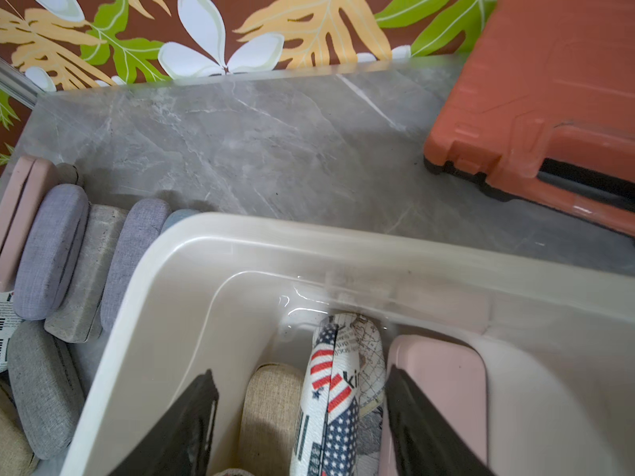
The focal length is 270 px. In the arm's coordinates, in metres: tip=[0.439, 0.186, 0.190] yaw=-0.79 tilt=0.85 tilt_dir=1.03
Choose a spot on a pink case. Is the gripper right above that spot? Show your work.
Pink case: at (443, 365)
Where the gripper would land: (328, 370)
Gap right in the image ≈ 0.076 m
Gap up in the image ≈ 0.000 m
Image right, in the arm's axes = (cos(yaw), sin(yaw)) = (cos(-0.79), sin(-0.79)) = (0.704, -0.710)
Image up, in the arm's axes = (-sin(yaw), cos(yaw)) = (0.710, 0.704)
Move = gap right × image right + gap up × image up = 0.076 × (0.704, -0.710) + 0.000 × (0.710, 0.704) = (0.054, -0.054) m
Goal = tip + move = (0.439, 0.186) + (0.054, -0.054) = (0.493, 0.132) m
Length of the move = √(0.054² + (-0.054)²) = 0.076 m
Lined up (within 0.02 m)? 0.076 ≥ 0.02, so no
